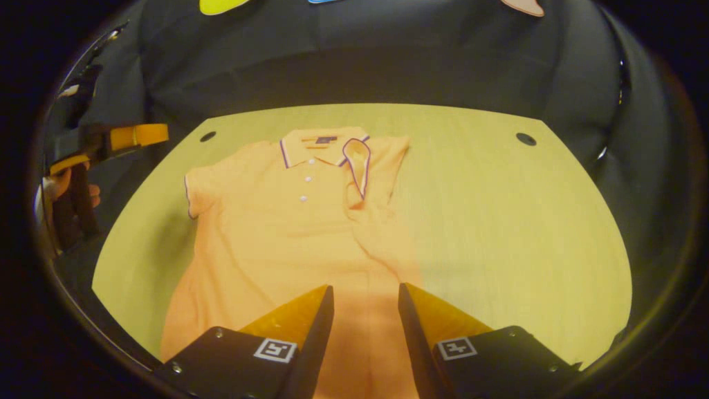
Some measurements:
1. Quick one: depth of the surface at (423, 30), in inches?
13.7 inches
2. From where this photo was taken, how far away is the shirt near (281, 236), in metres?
0.266 metres
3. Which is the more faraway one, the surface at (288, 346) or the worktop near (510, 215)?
the worktop near (510, 215)
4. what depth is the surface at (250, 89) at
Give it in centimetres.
53.3 centimetres
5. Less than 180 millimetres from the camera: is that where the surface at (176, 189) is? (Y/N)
N
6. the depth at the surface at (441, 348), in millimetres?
64 millimetres
